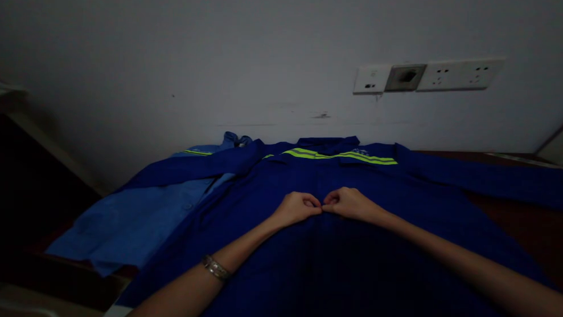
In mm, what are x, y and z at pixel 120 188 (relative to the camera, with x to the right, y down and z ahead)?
(-468, 115, 495)

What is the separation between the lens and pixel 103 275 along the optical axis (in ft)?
0.935

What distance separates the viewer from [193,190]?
443 millimetres

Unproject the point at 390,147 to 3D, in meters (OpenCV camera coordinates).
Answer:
(0.377, -0.052, 0.623)

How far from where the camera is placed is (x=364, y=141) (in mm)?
651

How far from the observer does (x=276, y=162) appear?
1.856 feet

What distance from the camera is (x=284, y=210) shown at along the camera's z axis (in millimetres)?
331

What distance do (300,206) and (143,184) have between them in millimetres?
467

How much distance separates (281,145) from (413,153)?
45.5 centimetres

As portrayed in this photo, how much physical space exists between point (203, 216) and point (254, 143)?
39.5 cm

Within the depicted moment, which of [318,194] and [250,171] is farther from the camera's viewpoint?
[250,171]

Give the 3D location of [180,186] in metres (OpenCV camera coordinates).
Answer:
(-0.276, 0.101, 0.470)

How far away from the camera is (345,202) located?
32.7cm

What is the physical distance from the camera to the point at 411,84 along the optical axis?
1.680 feet

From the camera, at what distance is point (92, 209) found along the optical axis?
1.358 ft

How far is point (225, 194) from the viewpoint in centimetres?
42.2

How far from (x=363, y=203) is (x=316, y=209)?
8.9 centimetres

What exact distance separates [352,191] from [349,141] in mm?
370

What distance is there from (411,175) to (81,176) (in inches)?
73.11
